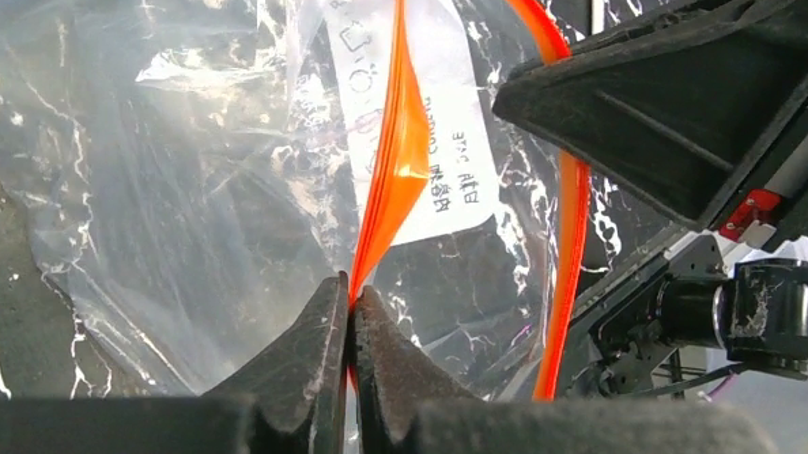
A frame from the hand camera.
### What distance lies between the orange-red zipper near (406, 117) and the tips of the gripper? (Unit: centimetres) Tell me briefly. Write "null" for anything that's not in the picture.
Something like 4.6 centimetres.

